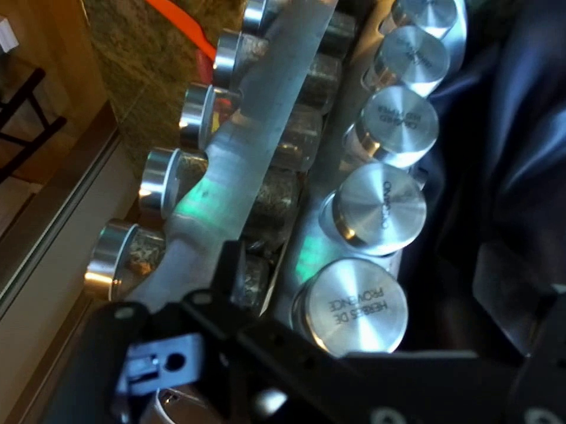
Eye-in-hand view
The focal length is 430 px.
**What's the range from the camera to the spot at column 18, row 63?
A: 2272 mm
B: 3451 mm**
A

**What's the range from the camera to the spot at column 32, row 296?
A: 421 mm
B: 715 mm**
B

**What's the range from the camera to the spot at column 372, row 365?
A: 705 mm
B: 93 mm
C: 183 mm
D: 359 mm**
B

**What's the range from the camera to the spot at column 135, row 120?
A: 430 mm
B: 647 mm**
B

